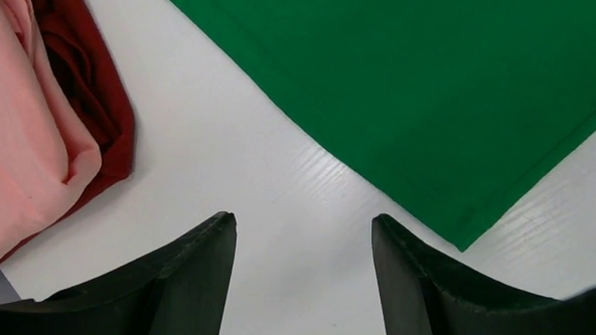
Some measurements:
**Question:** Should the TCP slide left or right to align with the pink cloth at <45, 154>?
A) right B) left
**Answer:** B

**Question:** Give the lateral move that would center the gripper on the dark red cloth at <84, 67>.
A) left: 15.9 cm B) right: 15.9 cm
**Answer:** A

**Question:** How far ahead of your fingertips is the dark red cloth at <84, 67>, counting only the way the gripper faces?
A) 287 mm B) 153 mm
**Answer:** B

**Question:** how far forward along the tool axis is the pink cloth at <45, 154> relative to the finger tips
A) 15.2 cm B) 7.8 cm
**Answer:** B

